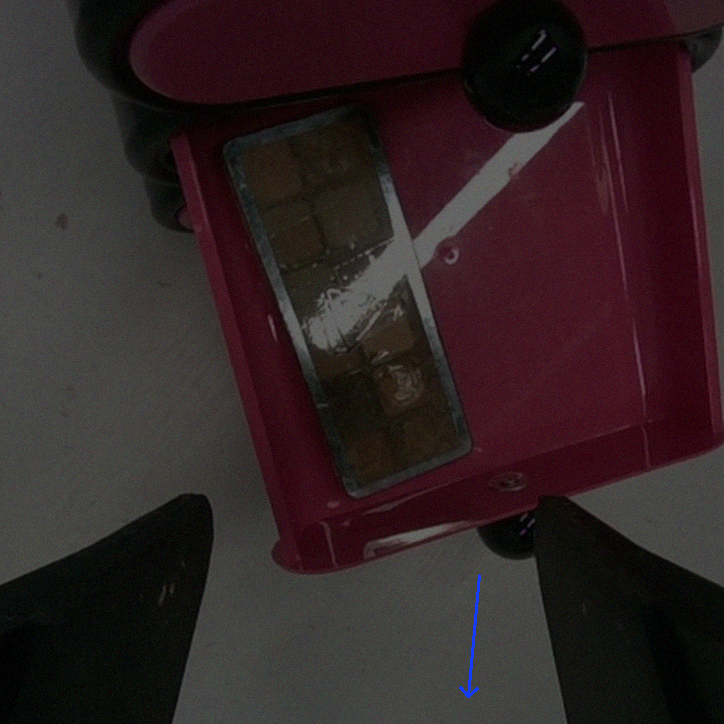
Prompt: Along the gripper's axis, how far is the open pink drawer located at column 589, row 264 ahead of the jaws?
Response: 13.7 centimetres

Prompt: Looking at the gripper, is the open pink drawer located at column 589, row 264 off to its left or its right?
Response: right

